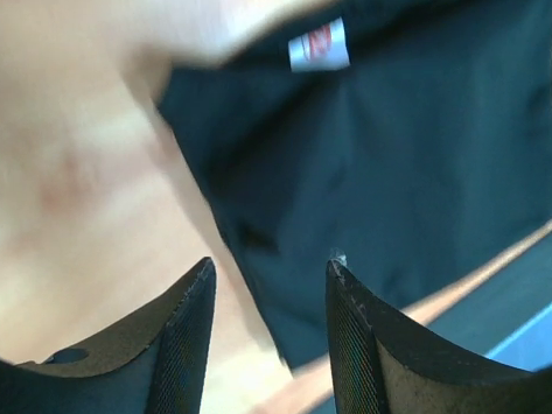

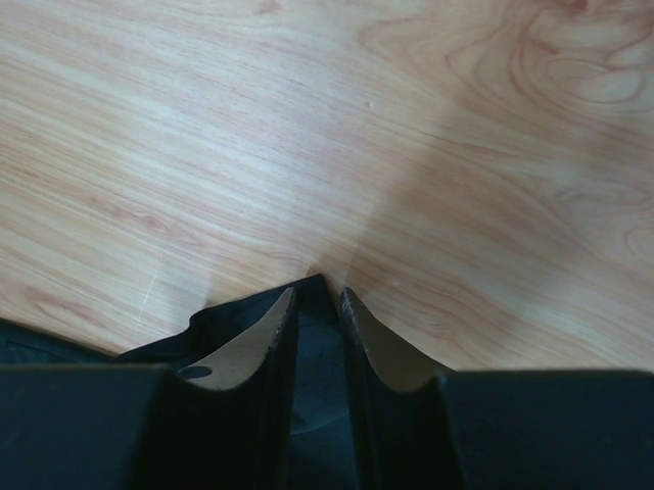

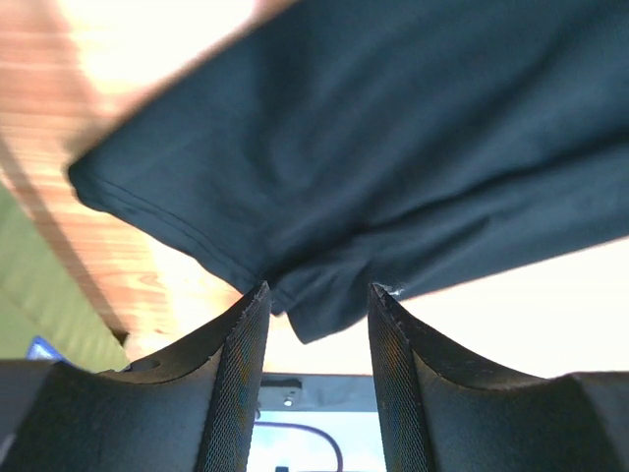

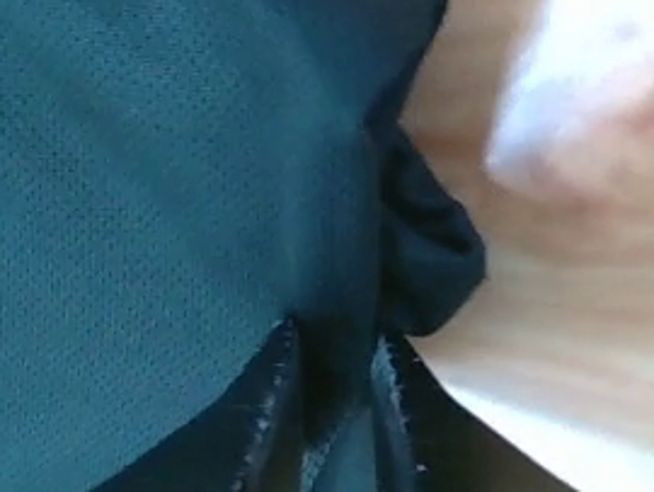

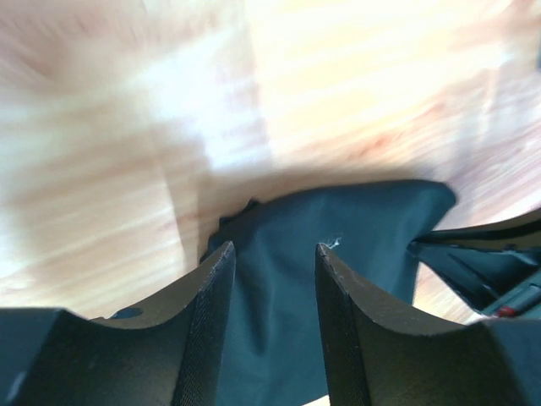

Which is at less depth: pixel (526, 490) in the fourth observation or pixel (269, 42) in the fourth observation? Pixel (526, 490) in the fourth observation.
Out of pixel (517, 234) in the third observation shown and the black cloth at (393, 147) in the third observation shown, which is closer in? The black cloth at (393, 147) in the third observation shown.
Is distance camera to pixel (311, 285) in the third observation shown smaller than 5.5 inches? No.
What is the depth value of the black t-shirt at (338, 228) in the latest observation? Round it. Approx. 9 inches.
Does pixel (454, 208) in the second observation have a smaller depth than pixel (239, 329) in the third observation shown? No.
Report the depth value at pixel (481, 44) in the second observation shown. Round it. Approx. 4 inches.
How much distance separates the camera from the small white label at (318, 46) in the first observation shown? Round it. Approx. 8 inches.
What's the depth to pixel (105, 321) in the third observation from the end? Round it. Approx. 12 inches.
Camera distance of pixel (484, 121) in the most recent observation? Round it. Approx. 12 inches.
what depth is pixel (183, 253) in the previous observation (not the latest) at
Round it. Approx. 6 inches.
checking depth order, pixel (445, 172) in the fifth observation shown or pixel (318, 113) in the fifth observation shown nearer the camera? Pixel (318, 113) in the fifth observation shown.
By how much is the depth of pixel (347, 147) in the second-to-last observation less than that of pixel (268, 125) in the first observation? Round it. 3 inches.
